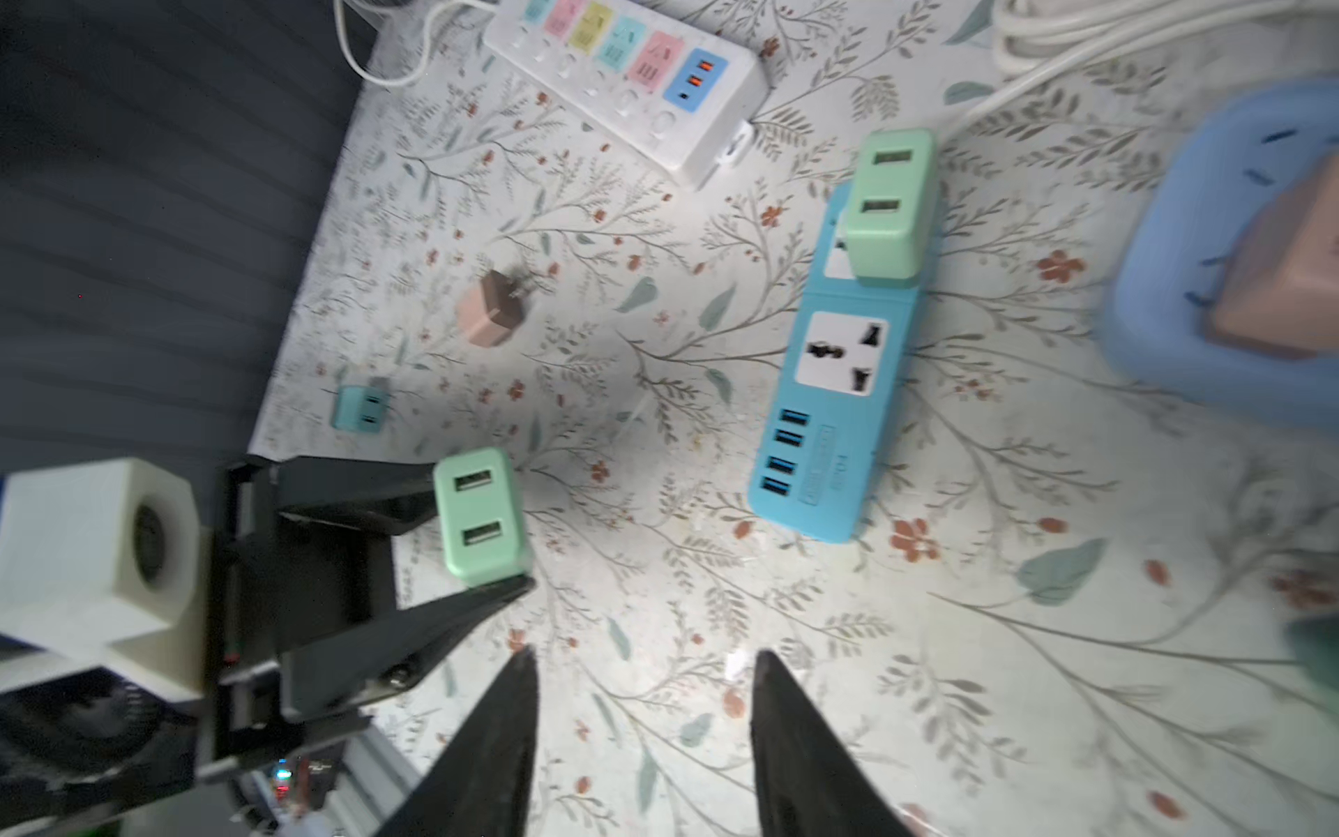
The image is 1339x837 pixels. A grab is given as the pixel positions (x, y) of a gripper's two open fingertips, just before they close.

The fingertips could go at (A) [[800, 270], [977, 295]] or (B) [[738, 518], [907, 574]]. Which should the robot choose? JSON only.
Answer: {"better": "A", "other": "off_balance"}

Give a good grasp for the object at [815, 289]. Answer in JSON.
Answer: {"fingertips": [[780, 354], [933, 382]]}

